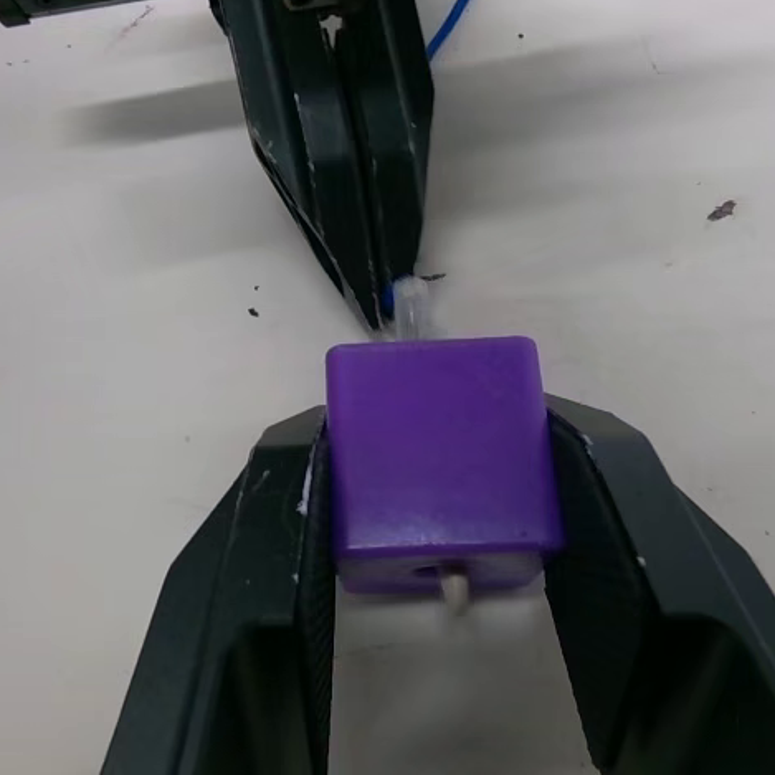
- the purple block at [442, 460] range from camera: 8.0 centimeters
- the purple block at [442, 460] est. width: 2.7 centimeters
